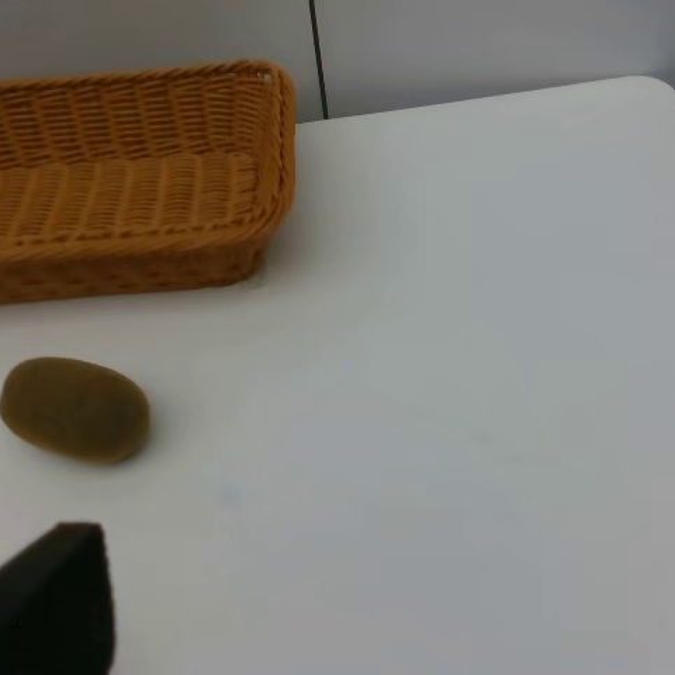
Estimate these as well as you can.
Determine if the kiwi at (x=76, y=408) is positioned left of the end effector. yes
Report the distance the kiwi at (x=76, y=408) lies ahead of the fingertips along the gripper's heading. Looks like 29 cm.
